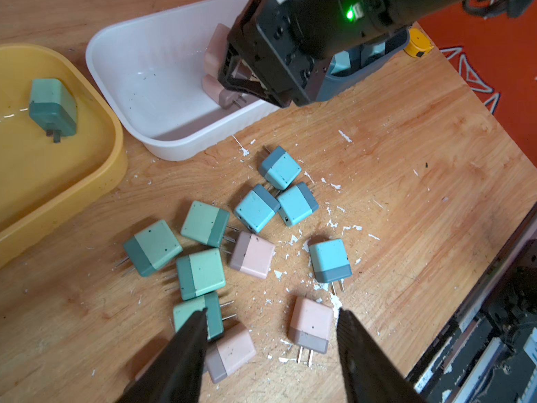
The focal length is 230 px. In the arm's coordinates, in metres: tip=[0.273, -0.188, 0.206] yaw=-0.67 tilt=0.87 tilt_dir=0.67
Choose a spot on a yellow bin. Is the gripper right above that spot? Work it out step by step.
Yellow bin: pixel (15, 183)
Where the gripper would land: (228, 298)
Error right in the picture ≈ -0.234 m
Error up in the picture ≈ 0.110 m
Picture right, in the arm's axes = (cos(yaw), sin(yaw)) = (cos(-0.67), sin(-0.67)) = (0.784, -0.621)
Picture up, in the arm's axes = (-sin(yaw), cos(yaw)) = (0.621, 0.784)
Move = error right · picture right + error up · picture up = -0.234 · (0.784, -0.621) + 0.110 · (0.621, 0.784) = (-0.115, 0.232) m
Target = tip + move = (0.273, -0.188) + (-0.115, 0.232) = (0.158, 0.044) m
Distance to move = √((-0.115)² + 0.232²) = 0.259 m
Lined up (within 0.02 m)? 0.259 ≥ 0.02, so no
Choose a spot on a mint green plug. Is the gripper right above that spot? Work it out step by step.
Mint green plug: pixel (51, 111)
Where the gripper would land: (228, 298)
Error right in the picture ≈ -0.198 m
Error up in the picture ≈ 0.173 m
Picture right, in the arm's axes = (cos(yaw), sin(yaw)) = (cos(-0.67), sin(-0.67)) = (0.784, -0.621)
Picture up, in the arm's axes = (-sin(yaw), cos(yaw)) = (0.621, 0.784)
Move = error right · picture right + error up · picture up = -0.198 · (0.784, -0.621) + 0.173 · (0.621, 0.784) = (-0.048, 0.259) m
Target = tip + move = (0.273, -0.188) + (-0.048, 0.259) = (0.225, 0.071) m
Distance to move = √((-0.048)² + 0.259²) = 0.263 m
Lined up (within 0.02 m)? 0.263 ≥ 0.02, so no
